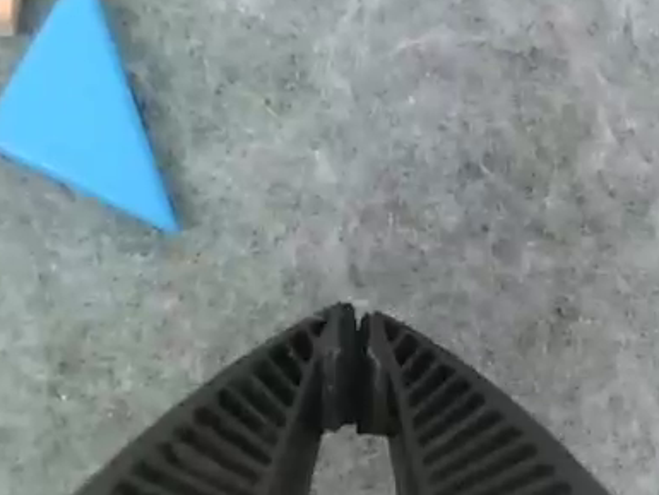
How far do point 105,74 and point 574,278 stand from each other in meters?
0.10

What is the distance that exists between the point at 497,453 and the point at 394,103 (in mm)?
84

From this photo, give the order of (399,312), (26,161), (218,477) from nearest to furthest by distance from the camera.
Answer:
(218,477)
(26,161)
(399,312)

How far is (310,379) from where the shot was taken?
11.4 centimetres

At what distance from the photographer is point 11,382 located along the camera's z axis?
0.447 ft

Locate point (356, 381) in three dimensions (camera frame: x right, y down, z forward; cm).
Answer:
(0.4, 2.1, 12.7)

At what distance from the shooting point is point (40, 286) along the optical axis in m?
0.14

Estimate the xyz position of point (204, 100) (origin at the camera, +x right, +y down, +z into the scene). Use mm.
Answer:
(-24, -28, 149)

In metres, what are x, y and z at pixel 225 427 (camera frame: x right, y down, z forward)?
(-0.013, 0.023, 0.103)

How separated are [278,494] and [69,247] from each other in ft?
0.22

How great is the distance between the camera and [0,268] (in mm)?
137

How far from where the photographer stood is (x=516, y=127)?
6.55 inches

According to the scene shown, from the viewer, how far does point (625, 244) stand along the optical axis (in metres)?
0.17

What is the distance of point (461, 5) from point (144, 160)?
76 millimetres

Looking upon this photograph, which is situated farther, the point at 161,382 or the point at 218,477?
the point at 161,382

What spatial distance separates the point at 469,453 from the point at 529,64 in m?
0.10

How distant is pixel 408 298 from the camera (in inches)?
6.16

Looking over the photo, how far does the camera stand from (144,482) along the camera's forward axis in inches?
3.66

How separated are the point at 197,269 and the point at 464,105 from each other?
0.07 meters

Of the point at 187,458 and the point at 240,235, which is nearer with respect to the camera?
the point at 187,458

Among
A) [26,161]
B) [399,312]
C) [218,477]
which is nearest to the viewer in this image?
[218,477]

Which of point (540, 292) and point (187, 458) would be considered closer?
point (187, 458)

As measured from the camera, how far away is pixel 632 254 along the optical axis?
0.17 metres
